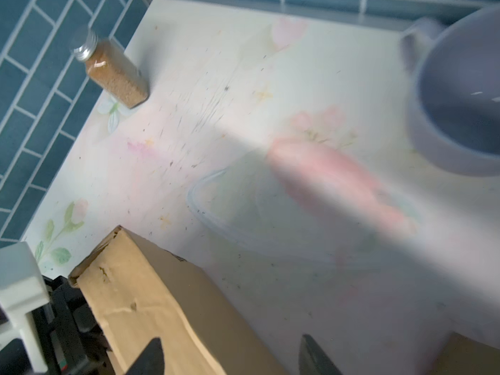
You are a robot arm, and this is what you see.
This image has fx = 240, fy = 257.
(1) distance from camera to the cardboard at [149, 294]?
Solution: about 0.150 m
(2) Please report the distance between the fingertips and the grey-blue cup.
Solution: about 0.319 m
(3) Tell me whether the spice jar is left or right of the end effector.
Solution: left
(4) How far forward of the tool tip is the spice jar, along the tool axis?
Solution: about 0.359 m
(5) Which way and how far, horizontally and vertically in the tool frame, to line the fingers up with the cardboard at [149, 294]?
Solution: 0.047 m to the left, 0.023 m down
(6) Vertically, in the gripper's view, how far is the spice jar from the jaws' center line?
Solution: 0.101 m up
